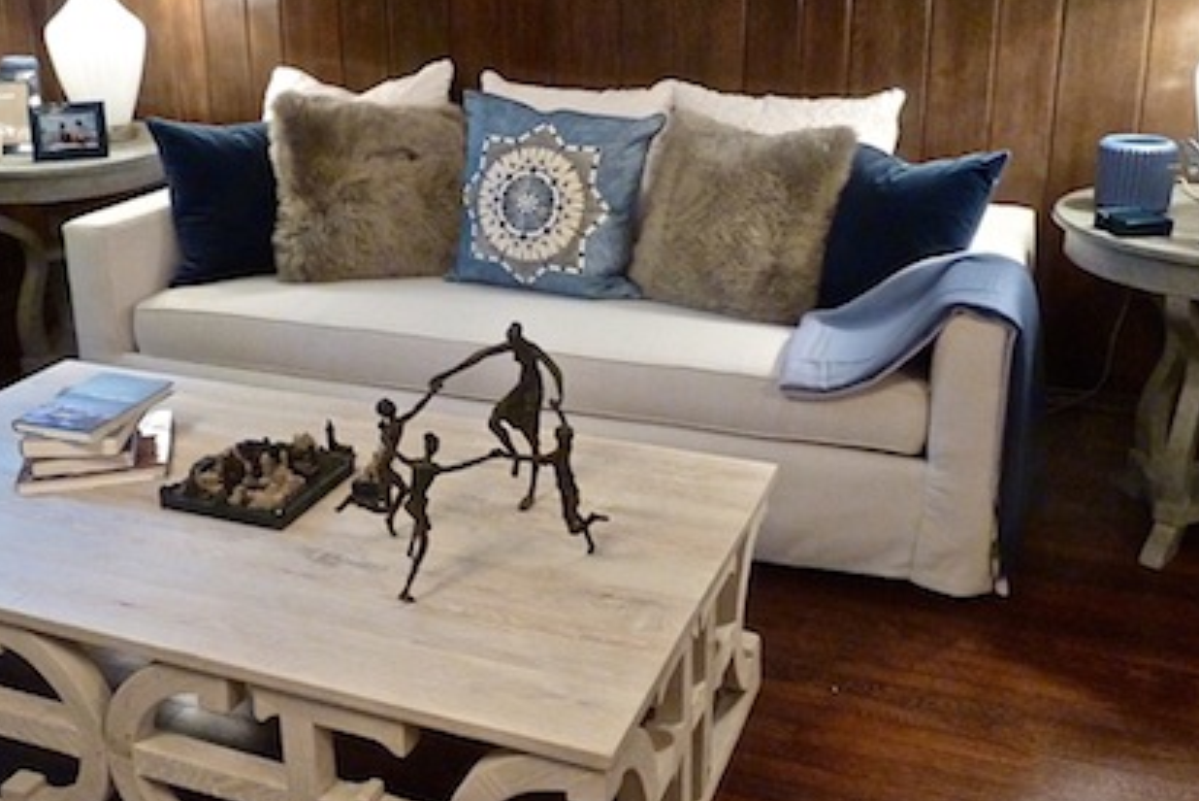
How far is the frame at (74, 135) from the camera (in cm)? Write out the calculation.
Edges: (30, 134), (109, 134)
Actual size ≈ 22.2 cm
Size in pixels = 109 − 30 = 79 px
Focal length ≈ 1260 px
Depth = focal length × actual size / size in pixels = 1260 × 22.2 / 79 = 354.1 cm
